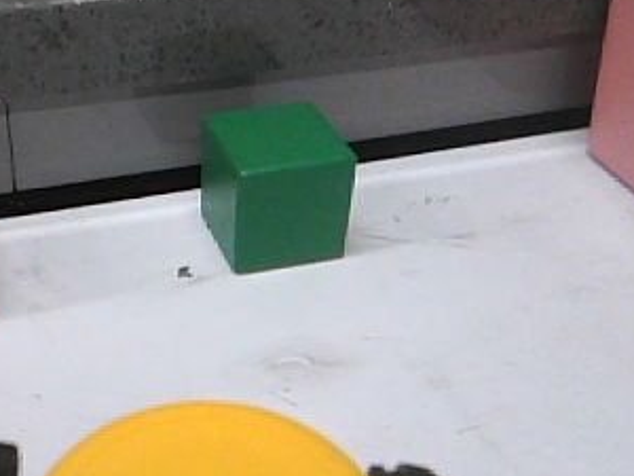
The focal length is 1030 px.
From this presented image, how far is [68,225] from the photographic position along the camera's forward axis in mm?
435

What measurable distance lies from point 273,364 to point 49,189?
14.4cm

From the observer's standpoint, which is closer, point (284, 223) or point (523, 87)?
point (284, 223)

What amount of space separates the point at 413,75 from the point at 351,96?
0.097 ft

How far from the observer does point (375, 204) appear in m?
0.468

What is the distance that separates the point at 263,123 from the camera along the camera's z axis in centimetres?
41.9

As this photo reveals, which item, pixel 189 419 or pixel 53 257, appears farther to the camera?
pixel 53 257

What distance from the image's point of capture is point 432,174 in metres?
0.492

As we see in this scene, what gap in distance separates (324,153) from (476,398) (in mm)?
110

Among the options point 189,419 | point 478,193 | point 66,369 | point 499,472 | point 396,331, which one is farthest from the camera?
point 478,193

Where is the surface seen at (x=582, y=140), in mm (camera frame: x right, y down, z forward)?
(128, -47, 527)

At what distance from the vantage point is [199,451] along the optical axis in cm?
10.6

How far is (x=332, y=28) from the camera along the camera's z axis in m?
0.445

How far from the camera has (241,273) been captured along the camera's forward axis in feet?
1.364

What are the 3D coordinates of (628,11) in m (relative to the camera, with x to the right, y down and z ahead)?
(0.131, -0.095, 0.463)

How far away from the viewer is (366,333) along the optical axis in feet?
1.288

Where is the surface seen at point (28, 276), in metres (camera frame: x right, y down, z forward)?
(-0.115, 0.015, 0.405)

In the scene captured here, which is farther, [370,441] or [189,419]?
[370,441]

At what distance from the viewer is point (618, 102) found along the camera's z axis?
482 millimetres

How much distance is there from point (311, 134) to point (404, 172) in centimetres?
8.9

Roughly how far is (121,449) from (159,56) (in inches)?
13.12

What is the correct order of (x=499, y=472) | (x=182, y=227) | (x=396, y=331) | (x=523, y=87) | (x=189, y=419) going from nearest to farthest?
(x=189, y=419) → (x=499, y=472) → (x=396, y=331) → (x=182, y=227) → (x=523, y=87)

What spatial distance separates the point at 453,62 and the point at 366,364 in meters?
0.170
